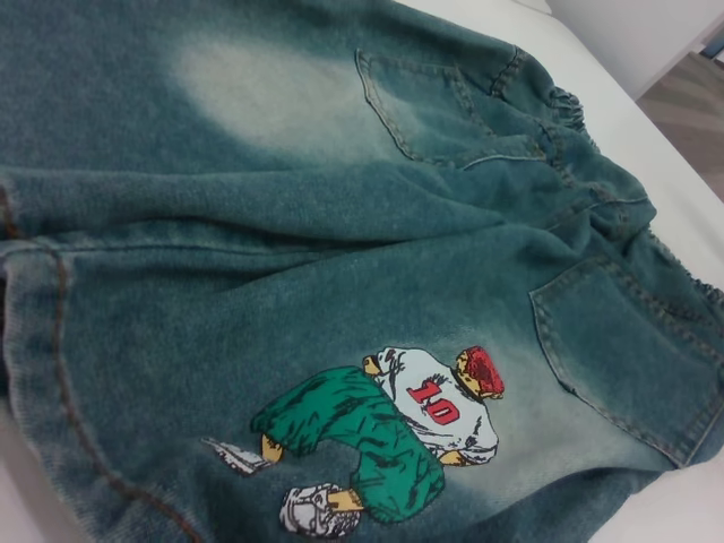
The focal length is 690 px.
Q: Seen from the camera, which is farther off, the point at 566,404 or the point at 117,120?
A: point at 566,404
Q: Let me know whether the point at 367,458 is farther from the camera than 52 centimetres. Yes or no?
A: No.
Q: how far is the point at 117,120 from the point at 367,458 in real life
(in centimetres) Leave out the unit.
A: 16.4
